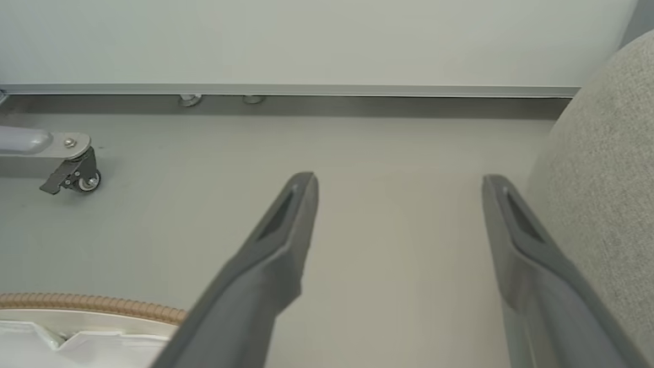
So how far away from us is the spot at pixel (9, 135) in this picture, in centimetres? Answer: 60.3
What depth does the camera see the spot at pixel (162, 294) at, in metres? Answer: 0.522
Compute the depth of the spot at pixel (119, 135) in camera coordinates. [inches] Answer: 28.3
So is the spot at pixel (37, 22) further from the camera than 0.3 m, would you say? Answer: Yes.
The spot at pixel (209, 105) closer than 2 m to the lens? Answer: Yes.
